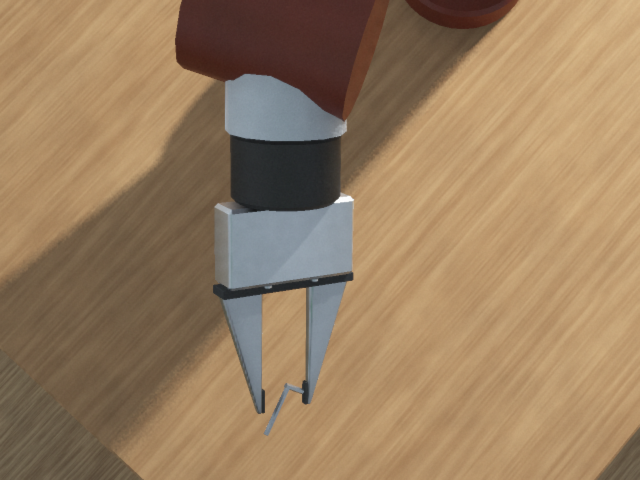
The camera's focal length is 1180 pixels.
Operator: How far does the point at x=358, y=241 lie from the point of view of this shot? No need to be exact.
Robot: About 108 cm
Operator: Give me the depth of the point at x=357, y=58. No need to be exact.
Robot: About 68 cm
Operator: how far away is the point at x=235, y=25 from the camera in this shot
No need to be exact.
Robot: About 68 cm
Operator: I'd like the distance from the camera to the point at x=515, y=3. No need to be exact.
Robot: About 113 cm
